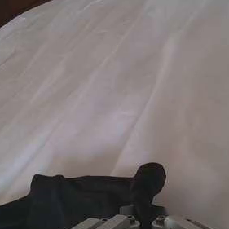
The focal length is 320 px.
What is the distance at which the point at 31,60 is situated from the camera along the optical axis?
682 mm

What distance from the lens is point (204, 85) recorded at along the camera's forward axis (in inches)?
12.21

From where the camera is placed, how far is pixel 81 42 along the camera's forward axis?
606 mm

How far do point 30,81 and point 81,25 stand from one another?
0.652ft

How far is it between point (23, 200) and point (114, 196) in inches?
3.75

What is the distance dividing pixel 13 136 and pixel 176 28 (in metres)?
0.263

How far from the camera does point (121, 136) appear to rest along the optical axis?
317 mm

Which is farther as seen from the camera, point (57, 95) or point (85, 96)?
point (57, 95)

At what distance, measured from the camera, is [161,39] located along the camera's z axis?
1.425 ft

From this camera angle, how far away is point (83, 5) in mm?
849

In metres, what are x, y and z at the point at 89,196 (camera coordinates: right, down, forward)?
(-0.020, 0.066, 0.254)

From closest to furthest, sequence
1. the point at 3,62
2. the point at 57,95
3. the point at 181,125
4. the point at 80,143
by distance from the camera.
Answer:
the point at 181,125, the point at 80,143, the point at 57,95, the point at 3,62

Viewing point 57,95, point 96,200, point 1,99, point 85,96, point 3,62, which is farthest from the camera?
point 3,62

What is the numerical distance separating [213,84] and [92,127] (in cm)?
13.4

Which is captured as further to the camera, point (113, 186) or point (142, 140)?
point (142, 140)

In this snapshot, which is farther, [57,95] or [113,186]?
[57,95]

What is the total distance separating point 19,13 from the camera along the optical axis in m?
2.764

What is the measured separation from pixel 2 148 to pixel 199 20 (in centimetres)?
30.4

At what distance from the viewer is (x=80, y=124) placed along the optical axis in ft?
1.201

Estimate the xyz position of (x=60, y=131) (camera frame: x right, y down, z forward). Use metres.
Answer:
(-0.062, 0.020, 0.373)

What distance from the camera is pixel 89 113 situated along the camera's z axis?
0.375m

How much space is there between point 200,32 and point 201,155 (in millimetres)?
199

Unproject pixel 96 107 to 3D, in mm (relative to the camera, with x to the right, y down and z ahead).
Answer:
(-21, -8, 378)
